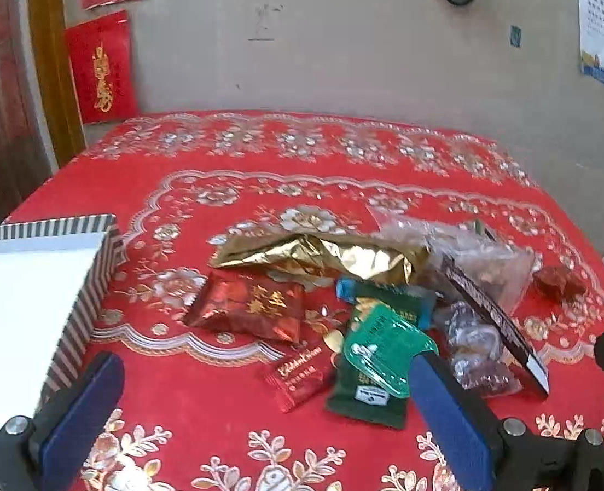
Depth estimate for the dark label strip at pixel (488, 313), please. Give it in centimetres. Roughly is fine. 19 centimetres.
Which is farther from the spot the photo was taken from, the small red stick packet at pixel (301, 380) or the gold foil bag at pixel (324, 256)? The gold foil bag.
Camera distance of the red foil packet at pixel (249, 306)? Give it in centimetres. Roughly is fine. 23 centimetres.
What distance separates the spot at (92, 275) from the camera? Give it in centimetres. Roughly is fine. 22 centimetres.
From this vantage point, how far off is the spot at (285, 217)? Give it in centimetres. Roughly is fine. 35 centimetres.
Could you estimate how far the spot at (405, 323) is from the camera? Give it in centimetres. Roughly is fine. 20 centimetres.
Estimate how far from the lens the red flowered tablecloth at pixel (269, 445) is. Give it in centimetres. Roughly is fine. 17 centimetres.
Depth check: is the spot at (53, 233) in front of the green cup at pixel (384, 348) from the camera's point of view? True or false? False.
